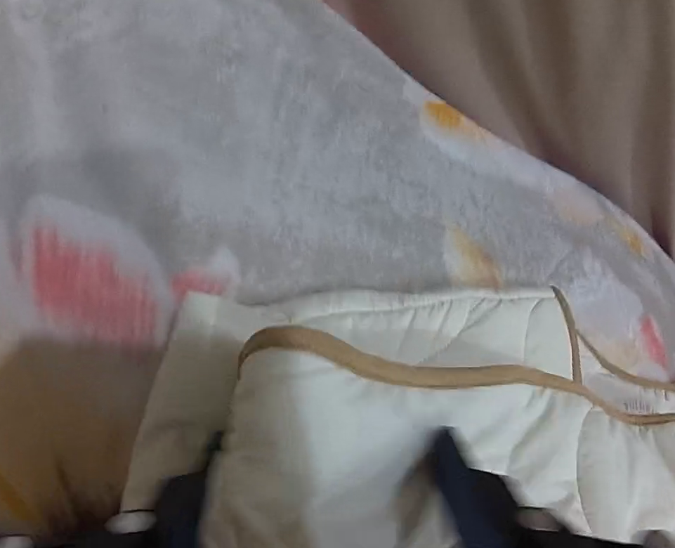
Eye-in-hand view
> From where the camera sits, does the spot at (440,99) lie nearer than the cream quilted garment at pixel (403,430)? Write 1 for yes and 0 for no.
0
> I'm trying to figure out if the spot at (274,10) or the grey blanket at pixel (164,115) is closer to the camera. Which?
grey blanket at pixel (164,115)
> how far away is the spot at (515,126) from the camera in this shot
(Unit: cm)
32.7
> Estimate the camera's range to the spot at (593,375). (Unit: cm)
22.2
